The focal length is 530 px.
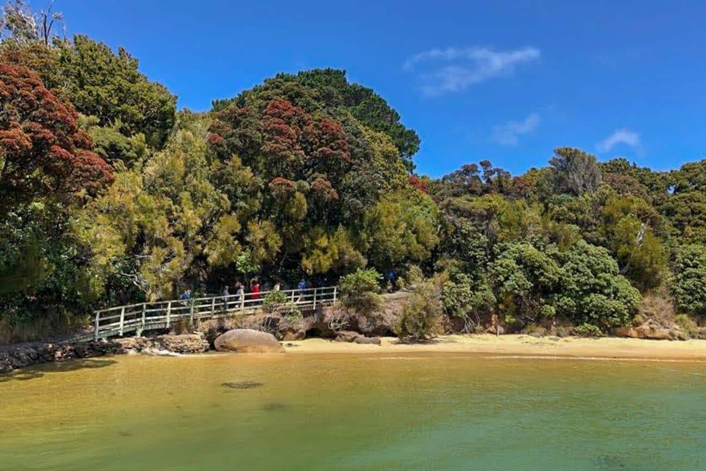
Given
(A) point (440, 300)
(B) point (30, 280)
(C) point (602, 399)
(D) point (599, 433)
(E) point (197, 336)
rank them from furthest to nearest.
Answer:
(A) point (440, 300) → (E) point (197, 336) → (B) point (30, 280) → (C) point (602, 399) → (D) point (599, 433)

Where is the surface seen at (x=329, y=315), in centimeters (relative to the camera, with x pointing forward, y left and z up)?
(2416, 105, -365)

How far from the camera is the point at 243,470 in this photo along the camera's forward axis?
25.5ft

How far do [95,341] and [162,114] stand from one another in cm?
1354

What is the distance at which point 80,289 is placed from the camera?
1827 centimetres

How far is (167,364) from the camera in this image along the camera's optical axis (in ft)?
56.4

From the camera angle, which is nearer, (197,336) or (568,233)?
(197,336)

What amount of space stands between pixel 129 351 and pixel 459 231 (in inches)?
655

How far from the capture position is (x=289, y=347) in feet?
71.5

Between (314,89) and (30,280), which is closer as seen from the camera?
(30,280)

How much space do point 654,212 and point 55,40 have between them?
35.6 meters

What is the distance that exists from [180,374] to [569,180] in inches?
1453

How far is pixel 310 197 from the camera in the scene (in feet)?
80.7

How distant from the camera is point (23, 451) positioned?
839 cm

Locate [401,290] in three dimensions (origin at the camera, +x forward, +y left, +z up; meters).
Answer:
(26.89, -2.43, -2.80)

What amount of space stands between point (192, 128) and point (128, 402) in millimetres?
18378

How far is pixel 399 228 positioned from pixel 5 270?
55.6ft

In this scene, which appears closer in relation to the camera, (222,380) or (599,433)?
(599,433)

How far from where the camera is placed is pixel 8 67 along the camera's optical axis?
13.2 metres

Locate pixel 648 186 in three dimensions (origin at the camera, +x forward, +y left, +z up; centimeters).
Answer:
(4753, -2644, 437)

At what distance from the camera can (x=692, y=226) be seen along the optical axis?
36.7 m

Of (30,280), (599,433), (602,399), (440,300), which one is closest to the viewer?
(599,433)

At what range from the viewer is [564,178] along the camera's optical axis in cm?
4362
